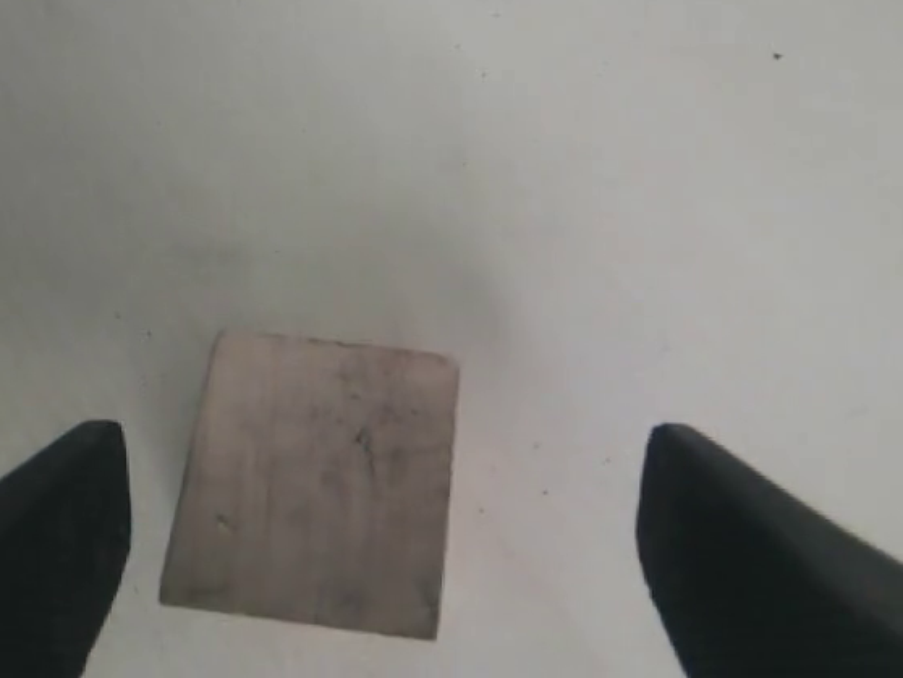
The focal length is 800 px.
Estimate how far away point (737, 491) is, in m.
0.10
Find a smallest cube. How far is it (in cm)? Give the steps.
Position in the image: (316, 481)
Opposite edges: (297, 621), (335, 342)
Span in pixels = sqrt((335 - 297)^2 + (621 - 342)^2) = 282 px
Real span: about 3.9 cm
Distance from the camera = focal length * real span / span in pixels = 800 * 3.9 / 282 = 11.1 cm
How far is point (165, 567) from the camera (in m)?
0.11
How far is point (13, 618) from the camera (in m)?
0.09
